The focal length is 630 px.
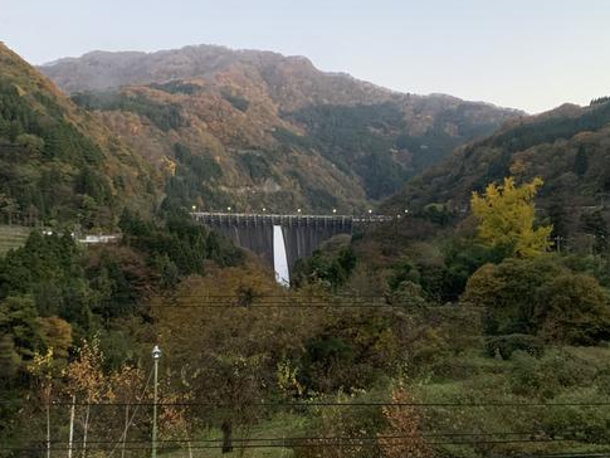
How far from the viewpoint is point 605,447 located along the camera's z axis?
613 inches

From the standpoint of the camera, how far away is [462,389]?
20.0 m

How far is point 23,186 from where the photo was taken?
5674cm

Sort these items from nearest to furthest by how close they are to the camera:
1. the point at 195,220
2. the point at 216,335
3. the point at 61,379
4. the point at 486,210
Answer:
the point at 216,335
the point at 61,379
the point at 486,210
the point at 195,220

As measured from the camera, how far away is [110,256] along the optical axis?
133ft

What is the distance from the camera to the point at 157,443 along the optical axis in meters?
16.6

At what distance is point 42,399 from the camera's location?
2280 centimetres

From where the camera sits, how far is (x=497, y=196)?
136 ft

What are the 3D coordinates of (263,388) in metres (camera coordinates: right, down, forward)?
(-1.31, 5.01, 19.60)

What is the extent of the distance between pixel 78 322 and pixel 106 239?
18.9 m

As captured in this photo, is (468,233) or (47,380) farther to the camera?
(468,233)

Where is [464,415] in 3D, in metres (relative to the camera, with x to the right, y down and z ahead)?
(4.29, 5.04, 16.86)

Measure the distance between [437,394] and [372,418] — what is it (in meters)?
3.19

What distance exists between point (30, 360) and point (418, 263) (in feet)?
77.5

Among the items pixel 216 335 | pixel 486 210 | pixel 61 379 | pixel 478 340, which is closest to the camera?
pixel 216 335

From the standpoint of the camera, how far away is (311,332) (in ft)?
74.9

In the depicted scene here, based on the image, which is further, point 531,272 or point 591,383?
point 531,272

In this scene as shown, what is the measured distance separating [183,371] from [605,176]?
179 ft

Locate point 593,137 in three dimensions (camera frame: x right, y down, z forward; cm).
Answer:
(3310, -1042, 7359)

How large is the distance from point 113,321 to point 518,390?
23904 millimetres

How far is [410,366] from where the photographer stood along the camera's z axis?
2376cm

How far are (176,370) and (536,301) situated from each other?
1782 centimetres

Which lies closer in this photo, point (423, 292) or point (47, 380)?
point (47, 380)
